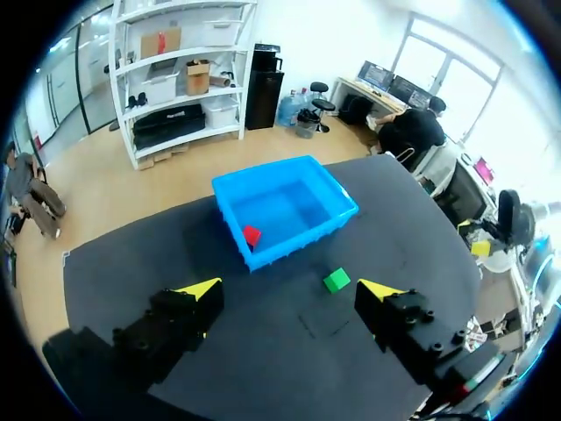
[request] Which is nearest the camera out of the box @ [298, 243] and the spot at pixel [387, 101]?
[reply] The box @ [298, 243].
[request] Relative to the camera, is the spot at pixel [152, 239] farther off than the spot at pixel [360, 153]?
[reply] no
[request] Camera distance of the red cube @ [252, 235]? No need to be exact.
[reply] That's 30 cm.
[request] How far away does the spot at pixel [330, 349] sit from the point where this was shot? No need to be exact.
[reply] The camera is 24 cm from the spot at pixel [330, 349].
[request] I'm wondering how far the red cube @ [252, 235] is from the spot at pixel [330, 349]. No need to be exact.
[reply] Close to 23 cm.
[request] For this image, is the spot at pixel [427, 239] less than 24 cm away from the camera?
[reply] no
[request] How far apart, point to point, are the spot at pixel [244, 219] and the spot at pixel [360, 153]? No need to be exact.
[reply] ~213 cm
[request] Find the distance between the spot at pixel [152, 239] and the box @ [298, 243]. No need to be exact.
[reply] That's roughly 27 cm.
